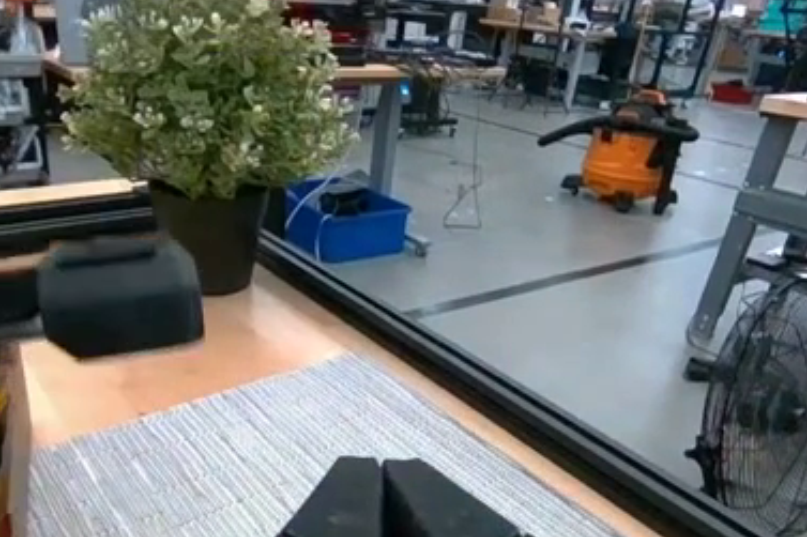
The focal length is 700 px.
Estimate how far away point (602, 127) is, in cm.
375.4
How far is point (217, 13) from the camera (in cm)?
40.7
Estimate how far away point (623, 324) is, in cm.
257.7
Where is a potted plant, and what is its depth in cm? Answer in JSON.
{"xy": [204, 105], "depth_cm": 40.2}
